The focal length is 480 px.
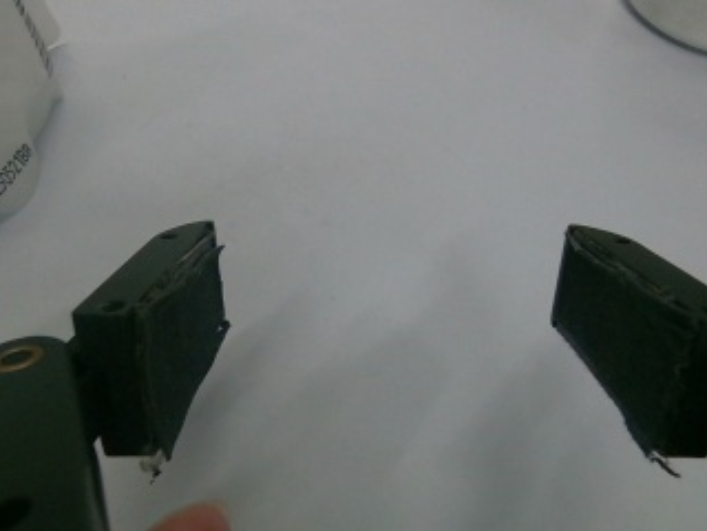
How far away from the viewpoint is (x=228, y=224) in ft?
0.456

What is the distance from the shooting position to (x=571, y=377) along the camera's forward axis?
0.414 feet

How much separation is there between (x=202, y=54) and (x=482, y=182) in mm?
112

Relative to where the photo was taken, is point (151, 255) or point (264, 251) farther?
point (264, 251)

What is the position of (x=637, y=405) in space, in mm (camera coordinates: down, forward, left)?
(23, 79, -47)

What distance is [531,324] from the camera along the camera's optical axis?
133 mm

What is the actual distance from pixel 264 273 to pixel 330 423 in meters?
0.044

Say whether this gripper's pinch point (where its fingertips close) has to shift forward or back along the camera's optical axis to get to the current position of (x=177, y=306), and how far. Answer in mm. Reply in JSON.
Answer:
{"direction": "back", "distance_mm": 29}

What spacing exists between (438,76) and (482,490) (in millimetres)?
147

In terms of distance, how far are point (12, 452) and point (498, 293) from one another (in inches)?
4.59

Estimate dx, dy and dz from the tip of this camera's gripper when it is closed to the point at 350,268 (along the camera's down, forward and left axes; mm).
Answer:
(5, 28, 7)

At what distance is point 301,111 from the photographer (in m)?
0.167

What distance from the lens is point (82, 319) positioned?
0.220 ft

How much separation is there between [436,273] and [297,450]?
0.202 ft

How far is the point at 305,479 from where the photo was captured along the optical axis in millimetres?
106

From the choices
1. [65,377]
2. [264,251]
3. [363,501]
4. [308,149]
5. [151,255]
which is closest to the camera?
[65,377]

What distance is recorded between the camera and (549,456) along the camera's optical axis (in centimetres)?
11.5

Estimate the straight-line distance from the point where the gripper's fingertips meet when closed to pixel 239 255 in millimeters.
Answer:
46

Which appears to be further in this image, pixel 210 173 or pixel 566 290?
pixel 210 173

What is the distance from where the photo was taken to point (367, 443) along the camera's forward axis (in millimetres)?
112

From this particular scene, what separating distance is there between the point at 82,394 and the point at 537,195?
0.142m

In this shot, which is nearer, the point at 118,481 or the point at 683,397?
the point at 683,397

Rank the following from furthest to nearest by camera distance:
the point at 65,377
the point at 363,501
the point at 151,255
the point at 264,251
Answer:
the point at 264,251
the point at 363,501
the point at 151,255
the point at 65,377

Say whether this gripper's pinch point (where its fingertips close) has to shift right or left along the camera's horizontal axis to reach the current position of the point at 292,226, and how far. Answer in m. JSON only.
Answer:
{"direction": "left", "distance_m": 0.024}

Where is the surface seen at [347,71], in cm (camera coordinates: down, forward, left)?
(-7.3, 18.1, 0.2)

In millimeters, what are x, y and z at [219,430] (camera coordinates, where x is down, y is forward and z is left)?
(38, 109, 30)

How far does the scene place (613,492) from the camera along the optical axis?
11.2 centimetres
